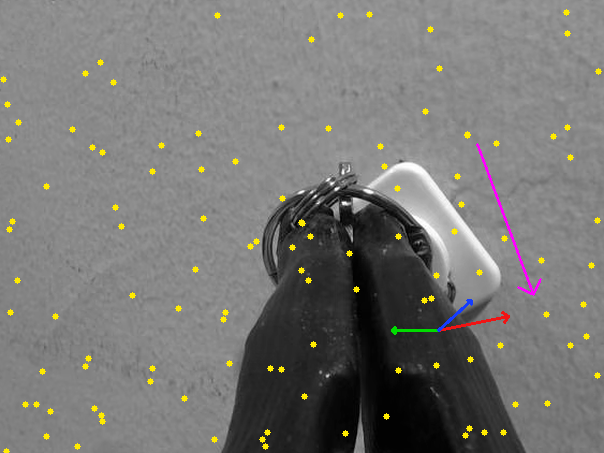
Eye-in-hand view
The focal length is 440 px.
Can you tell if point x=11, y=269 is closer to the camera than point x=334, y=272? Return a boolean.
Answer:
false
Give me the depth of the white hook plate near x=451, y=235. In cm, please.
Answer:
10.2
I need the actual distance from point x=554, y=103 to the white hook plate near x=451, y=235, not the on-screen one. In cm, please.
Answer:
3.6
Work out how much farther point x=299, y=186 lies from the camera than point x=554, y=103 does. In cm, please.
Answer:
3.1
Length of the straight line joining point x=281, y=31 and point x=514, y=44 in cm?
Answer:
5.8
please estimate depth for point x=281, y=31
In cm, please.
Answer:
11.5
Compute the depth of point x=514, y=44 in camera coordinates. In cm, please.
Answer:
9.1
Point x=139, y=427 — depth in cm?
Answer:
18.1
